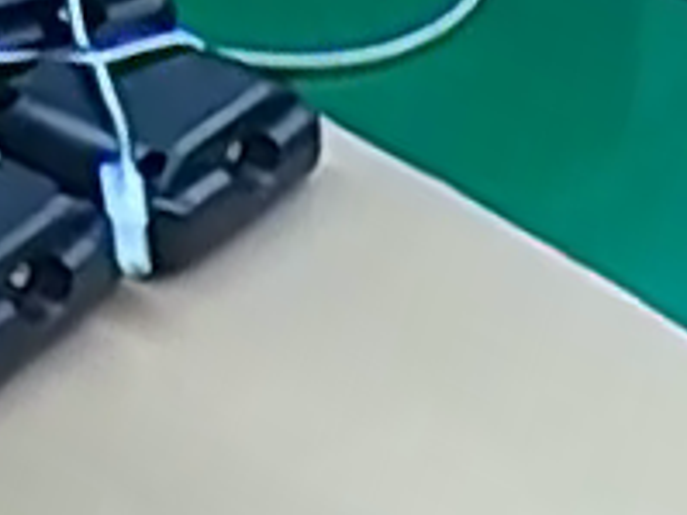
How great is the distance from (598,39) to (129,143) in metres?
0.34

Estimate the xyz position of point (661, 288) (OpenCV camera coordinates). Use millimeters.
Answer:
(123, 12, 866)

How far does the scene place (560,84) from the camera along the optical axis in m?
0.82

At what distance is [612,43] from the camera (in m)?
0.82

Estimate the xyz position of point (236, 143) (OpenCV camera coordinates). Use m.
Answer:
(-0.026, -0.027, 0.538)

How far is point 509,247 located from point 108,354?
0.322 ft

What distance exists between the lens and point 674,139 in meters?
0.84

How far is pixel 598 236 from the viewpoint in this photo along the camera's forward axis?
33.55 inches

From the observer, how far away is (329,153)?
1.830ft

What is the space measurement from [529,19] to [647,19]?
4.6 cm

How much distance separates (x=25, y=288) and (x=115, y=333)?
2.5 centimetres

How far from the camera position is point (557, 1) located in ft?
2.66

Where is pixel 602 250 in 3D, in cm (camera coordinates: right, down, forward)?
(9.9, -0.2, 85.3)

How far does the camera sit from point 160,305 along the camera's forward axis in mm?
513

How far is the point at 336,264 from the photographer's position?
525 millimetres

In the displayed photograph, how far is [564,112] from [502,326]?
0.33 metres

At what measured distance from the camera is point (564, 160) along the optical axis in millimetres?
838

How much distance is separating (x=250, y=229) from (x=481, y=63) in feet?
0.95
